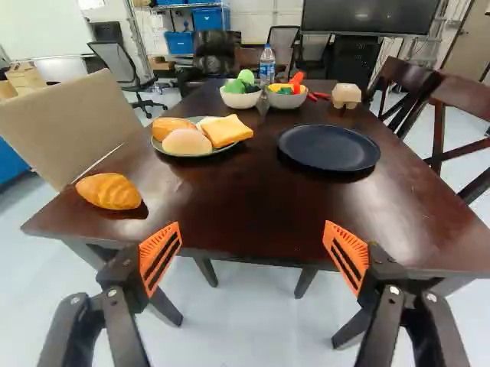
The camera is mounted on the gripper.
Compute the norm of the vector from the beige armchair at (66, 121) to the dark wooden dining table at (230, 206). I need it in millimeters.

~665 millimeters.

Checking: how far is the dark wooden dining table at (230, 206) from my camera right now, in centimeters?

~33.3 centimeters.

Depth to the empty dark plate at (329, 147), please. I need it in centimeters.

~48.5 centimeters.

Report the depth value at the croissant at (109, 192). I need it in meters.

~0.311 meters.

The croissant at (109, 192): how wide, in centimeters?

~6.8 centimeters.

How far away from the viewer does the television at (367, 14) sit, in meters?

~2.411 meters.

